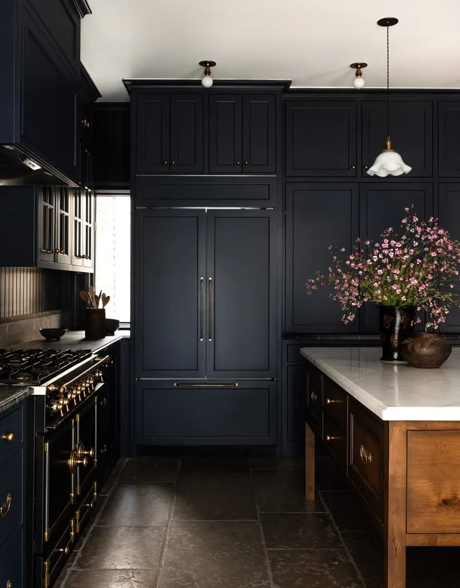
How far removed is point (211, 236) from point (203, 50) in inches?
50.8

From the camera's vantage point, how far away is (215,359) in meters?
4.32

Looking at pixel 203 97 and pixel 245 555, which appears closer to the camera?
pixel 245 555

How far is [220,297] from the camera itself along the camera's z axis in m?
4.33

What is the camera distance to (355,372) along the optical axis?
2521 millimetres

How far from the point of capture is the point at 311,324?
4.46 m

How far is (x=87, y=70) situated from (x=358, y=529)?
11.2 ft

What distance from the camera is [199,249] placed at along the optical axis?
4.32 metres

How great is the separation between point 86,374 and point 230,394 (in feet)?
5.05

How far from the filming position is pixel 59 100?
8.78ft

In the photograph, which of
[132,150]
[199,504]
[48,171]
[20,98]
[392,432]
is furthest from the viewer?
[132,150]

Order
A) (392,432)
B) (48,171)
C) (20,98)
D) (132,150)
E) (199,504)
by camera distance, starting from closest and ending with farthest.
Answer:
1. (392,432)
2. (20,98)
3. (48,171)
4. (199,504)
5. (132,150)

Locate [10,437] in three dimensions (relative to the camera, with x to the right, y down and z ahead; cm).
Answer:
(-75, 49, 197)

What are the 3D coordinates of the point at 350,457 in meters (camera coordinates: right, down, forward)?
(0.48, 0.66, 2.30)

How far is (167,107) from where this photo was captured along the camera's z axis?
430 centimetres

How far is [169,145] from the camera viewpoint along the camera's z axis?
14.1ft

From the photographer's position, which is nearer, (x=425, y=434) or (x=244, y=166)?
(x=425, y=434)

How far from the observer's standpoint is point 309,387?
134 inches

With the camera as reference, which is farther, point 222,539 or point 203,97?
point 203,97

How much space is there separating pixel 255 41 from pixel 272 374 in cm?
231

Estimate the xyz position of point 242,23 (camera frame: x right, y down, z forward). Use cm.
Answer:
(7, -157, 333)

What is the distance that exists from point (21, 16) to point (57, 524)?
2019mm

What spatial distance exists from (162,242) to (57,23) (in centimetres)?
189
